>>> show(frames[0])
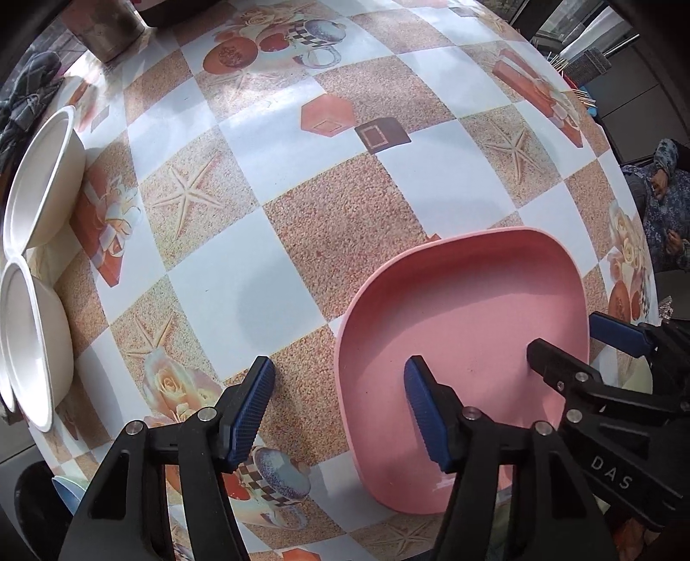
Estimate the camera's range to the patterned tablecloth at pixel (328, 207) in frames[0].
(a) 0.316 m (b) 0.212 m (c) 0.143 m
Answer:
c
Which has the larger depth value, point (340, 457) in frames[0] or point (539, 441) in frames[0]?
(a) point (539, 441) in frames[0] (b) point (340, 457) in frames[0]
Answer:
b
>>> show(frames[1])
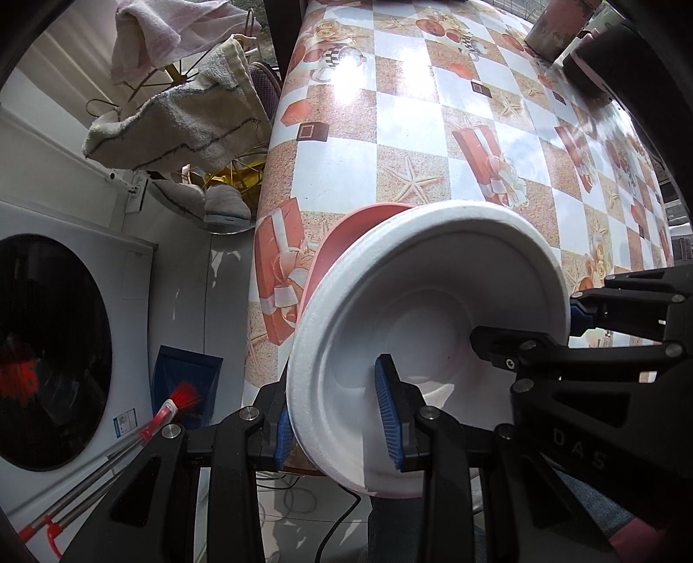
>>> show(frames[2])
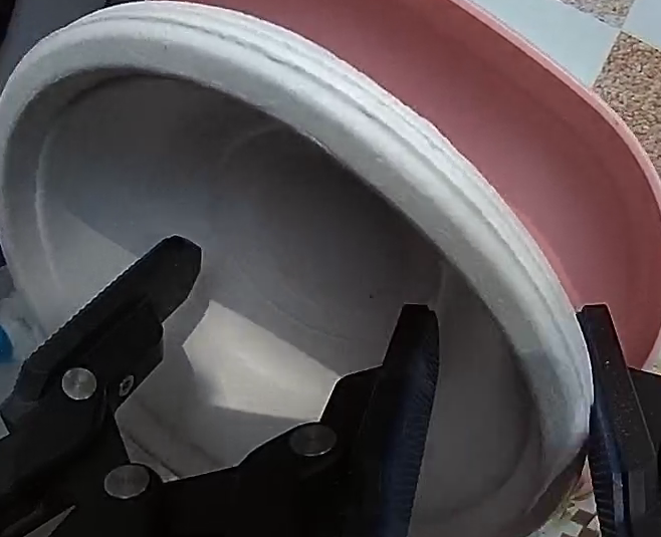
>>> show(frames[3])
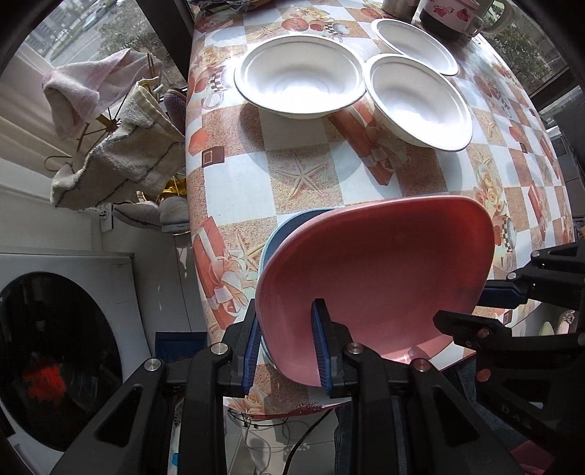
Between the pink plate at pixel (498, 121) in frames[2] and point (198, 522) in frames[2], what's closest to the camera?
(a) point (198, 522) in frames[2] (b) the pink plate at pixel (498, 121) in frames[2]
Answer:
a
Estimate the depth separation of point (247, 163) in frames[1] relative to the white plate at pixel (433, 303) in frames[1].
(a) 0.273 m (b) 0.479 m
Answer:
b
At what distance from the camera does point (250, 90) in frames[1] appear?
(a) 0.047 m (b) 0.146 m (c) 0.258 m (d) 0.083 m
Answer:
c
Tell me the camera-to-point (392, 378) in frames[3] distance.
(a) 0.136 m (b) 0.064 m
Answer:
b
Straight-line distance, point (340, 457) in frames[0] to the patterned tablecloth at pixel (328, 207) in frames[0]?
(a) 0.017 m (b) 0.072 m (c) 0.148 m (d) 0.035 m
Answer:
c
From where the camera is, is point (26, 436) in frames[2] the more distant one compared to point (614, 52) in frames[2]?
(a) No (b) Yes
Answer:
a
